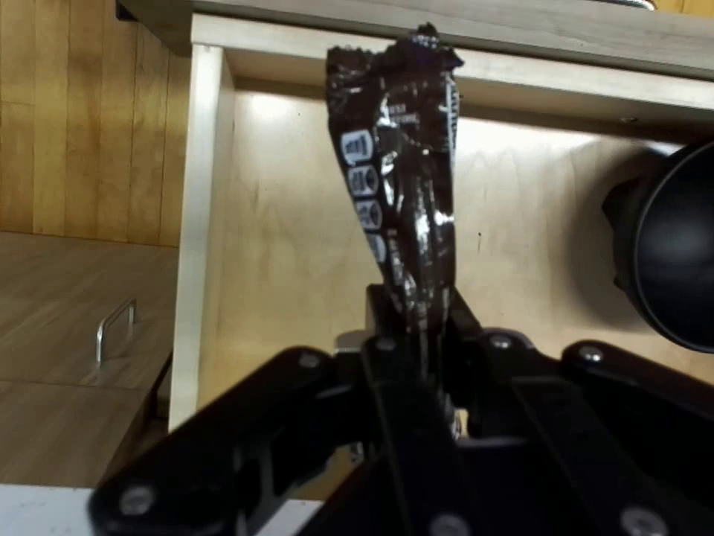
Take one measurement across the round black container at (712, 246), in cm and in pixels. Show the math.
True span ≈ 11.1 cm
Edges: (693, 144), (693, 350)
Apparent span = 350 − 144 = 206 px
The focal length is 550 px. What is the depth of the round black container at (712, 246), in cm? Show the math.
Distance from the camera = focal length × true span ÷ apparent span = 550 × 11.1 ÷ 206 = 29.6 cm
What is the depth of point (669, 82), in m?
0.24
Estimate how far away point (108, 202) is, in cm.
102.7
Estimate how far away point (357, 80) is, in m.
0.13
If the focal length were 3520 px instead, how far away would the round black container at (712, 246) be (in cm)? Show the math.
Distance from the camera = focal length × true span ÷ apparent span = 3520 × 11.1 ÷ 206 = 189.7 cm
